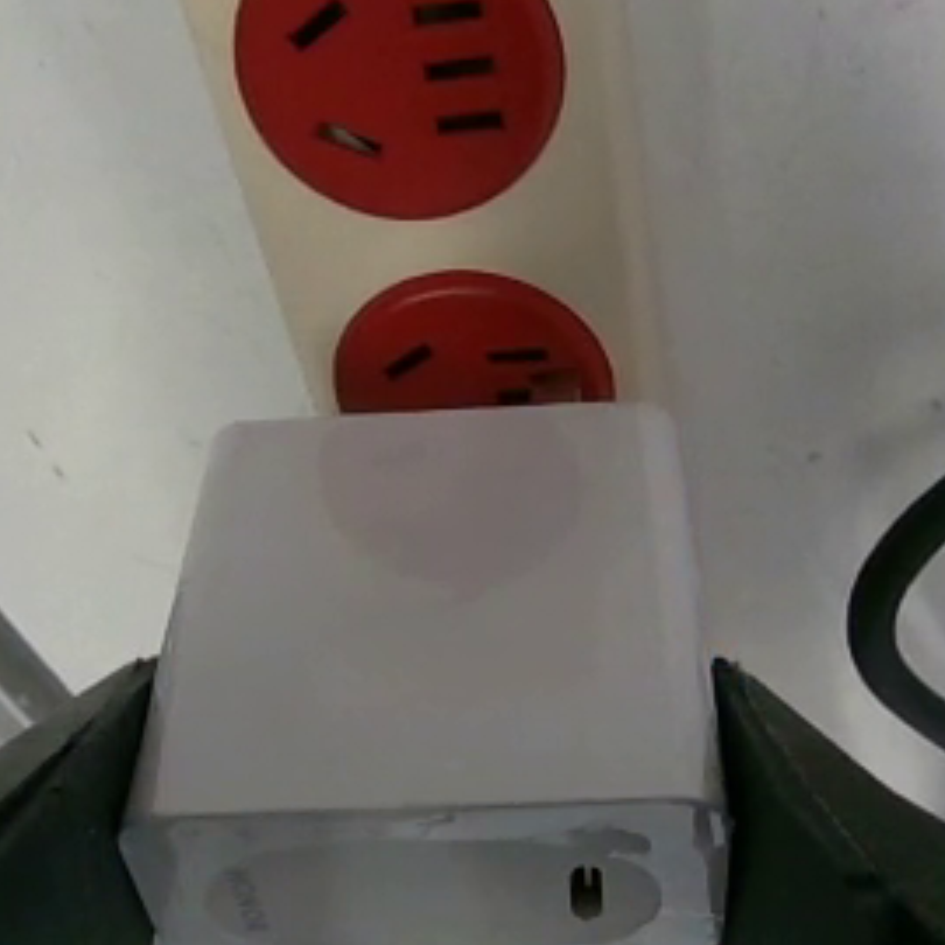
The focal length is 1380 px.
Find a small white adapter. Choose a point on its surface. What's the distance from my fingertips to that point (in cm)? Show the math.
Where the fingertips would meet: at (436, 693), depth ~ 14.9 cm
Small white adapter: at (432, 747), depth ~ 12.4 cm
Ahead = object depth - fingertip depth = 12.4 - 14.9 = -2.5 cm
Right of the fingertips ~ 0.1 cm
Down from the fingertips ~ 0.2 cm
Distance = sqrt(ahead**2 + right**2 + down**2) = sqrt((-2.5)**2 + 0.1**2 + 0.2**2) = 2.5 cm
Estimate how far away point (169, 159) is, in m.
0.20
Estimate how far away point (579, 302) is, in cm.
17.1
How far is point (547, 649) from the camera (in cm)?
13.2
